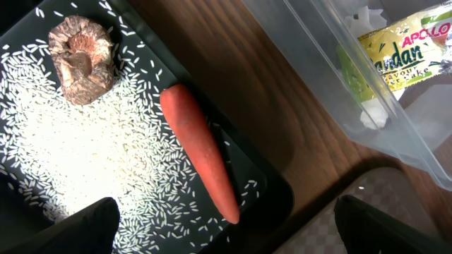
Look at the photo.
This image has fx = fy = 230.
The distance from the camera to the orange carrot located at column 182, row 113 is eighteen centimetres.
